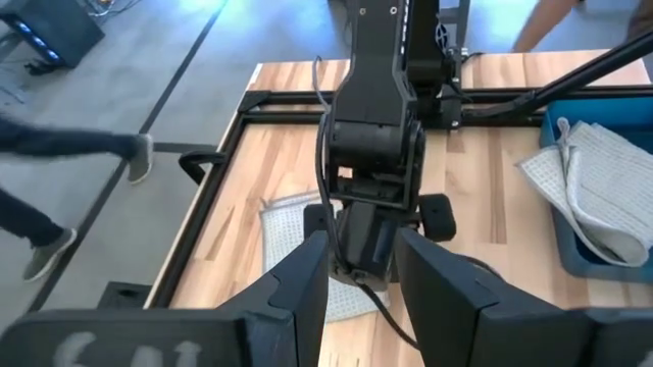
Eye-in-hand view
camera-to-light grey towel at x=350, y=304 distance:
18 inches.
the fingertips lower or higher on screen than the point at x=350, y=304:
Higher.
